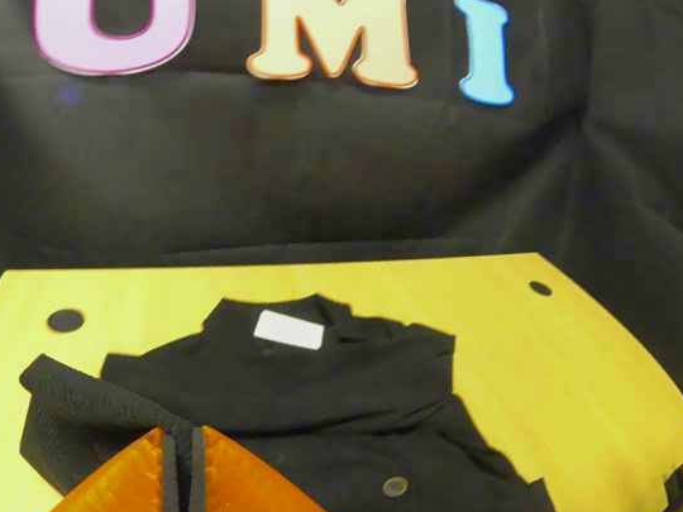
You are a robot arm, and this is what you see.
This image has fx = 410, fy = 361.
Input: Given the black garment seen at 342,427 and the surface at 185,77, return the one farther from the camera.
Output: The surface at 185,77.
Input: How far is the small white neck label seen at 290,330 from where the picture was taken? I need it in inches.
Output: Around 19.4 in.
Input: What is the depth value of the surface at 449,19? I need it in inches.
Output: Around 26.9 in.
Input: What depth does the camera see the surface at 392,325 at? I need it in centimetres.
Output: Around 53.2 cm.
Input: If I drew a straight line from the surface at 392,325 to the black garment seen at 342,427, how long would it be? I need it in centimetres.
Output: Around 22.4 cm.
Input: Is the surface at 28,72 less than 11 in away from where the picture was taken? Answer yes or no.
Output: No.
